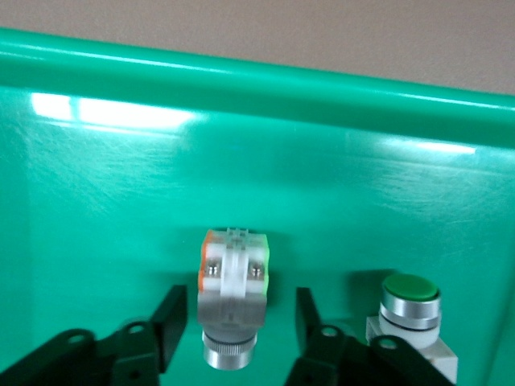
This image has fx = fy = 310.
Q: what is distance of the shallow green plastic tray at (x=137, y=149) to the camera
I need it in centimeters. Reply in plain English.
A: The scene depth at the shallow green plastic tray at (x=137, y=149) is 15.5cm.
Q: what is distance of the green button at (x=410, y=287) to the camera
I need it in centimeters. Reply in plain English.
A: The scene depth at the green button at (x=410, y=287) is 15.5cm.
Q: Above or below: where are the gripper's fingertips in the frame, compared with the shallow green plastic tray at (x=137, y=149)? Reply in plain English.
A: In the frame, the gripper's fingertips are below the shallow green plastic tray at (x=137, y=149).
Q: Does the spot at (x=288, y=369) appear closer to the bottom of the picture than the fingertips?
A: Yes.
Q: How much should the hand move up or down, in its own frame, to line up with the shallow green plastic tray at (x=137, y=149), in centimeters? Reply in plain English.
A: The gripper-frame vertical offset from the gripper line to the shallow green plastic tray at (x=137, y=149) comes out to 8.6cm up.
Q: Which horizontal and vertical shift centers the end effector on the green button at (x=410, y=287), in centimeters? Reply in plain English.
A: You point straight at the green button at (x=410, y=287) after moving 8.6cm to the right and 1.7cm up.
